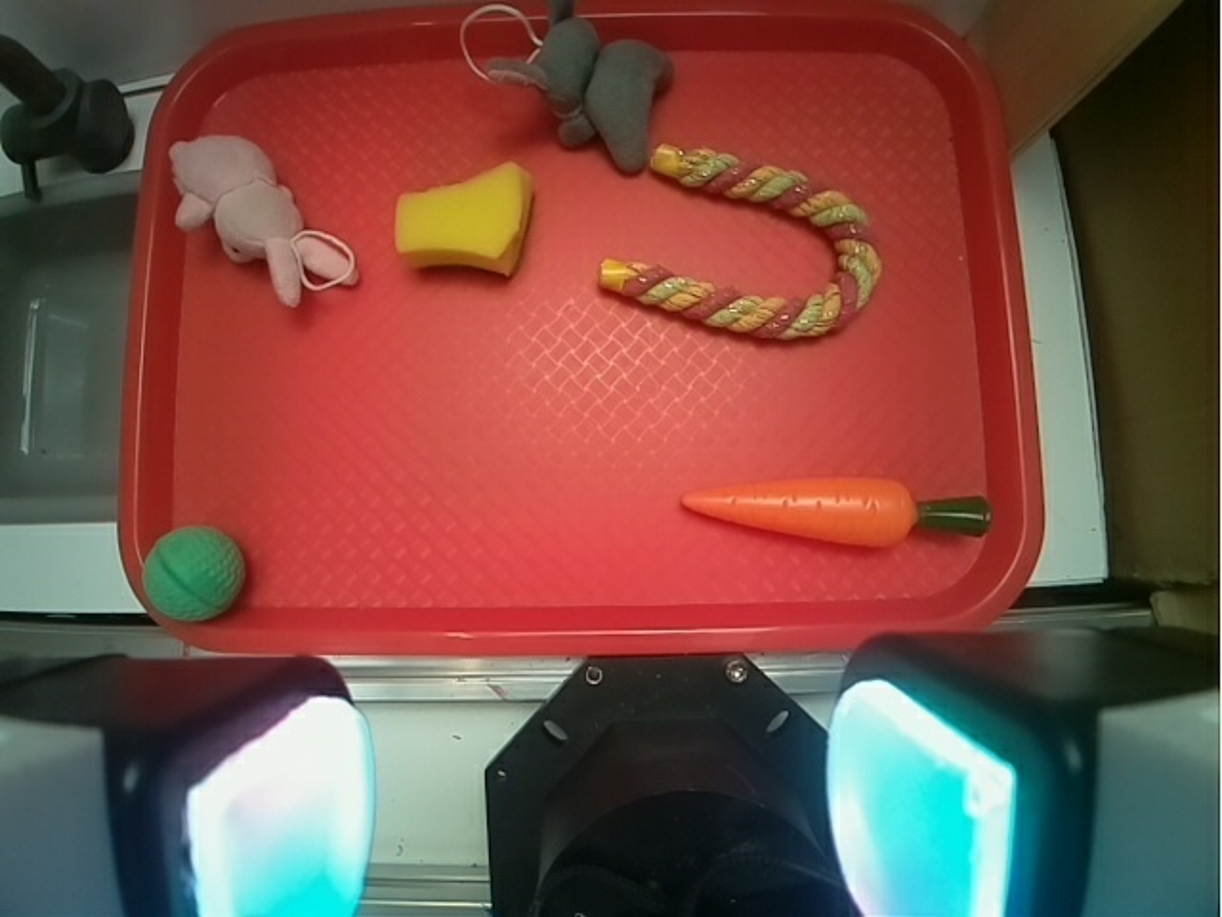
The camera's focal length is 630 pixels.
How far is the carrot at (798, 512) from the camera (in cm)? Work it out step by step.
Actual span ≈ 12.5 cm
Endpoints: (694, 512), (991, 512)
Span in the image = 991 - 694 = 297 px
Depth = focal length · actual span / span in the image = 630 · 12.5 / 297 = 26.5 cm
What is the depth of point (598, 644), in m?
0.258
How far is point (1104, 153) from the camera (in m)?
0.264
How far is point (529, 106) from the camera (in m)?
0.290
